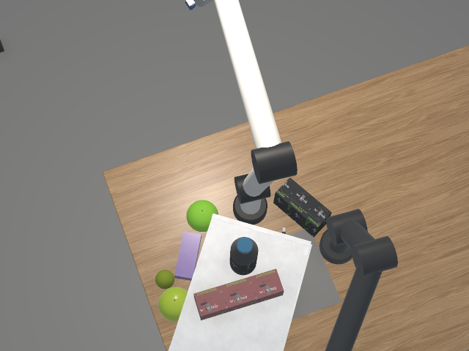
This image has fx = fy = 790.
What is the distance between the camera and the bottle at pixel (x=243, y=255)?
I'd estimate 155 cm.
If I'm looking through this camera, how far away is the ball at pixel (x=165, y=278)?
Maybe 193 cm.
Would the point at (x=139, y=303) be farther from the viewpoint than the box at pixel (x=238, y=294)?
Yep.
